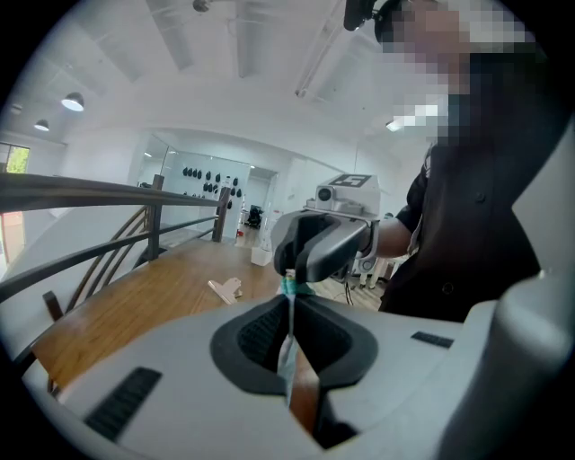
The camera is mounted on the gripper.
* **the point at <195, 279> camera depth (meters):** 0.425
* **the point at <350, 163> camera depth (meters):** 2.454
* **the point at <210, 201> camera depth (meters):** 1.369
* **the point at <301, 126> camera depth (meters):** 2.138
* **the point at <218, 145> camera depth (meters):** 3.382
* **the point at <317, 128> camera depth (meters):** 2.210
